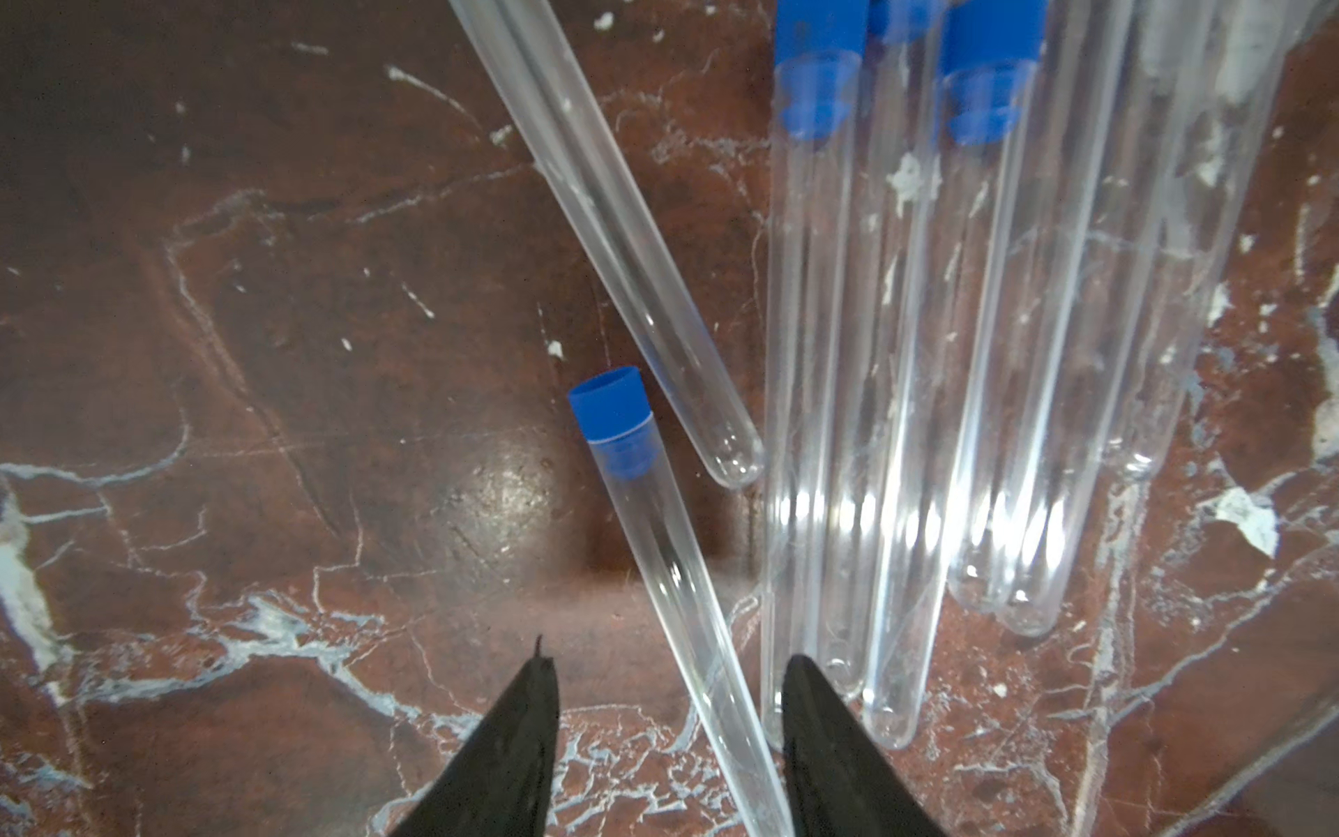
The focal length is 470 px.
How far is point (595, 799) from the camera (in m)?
0.140
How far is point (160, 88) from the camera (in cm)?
8.6
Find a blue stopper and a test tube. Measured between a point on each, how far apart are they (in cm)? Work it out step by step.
Blue stopper: at (992, 30), depth ≈ 8.1 cm
Test tube: at (513, 30), depth ≈ 8.6 cm
Difference across the image ≈ 8.5 cm
Depth difference = 8.6 - 8.1 = 0.5 cm
Distance = √(difference across the image² + depth difference²) = √(8.5² + 0.5²) = 8.5 cm
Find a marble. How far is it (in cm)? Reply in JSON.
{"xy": [309, 515], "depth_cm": 11.1}
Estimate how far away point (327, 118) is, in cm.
8.9
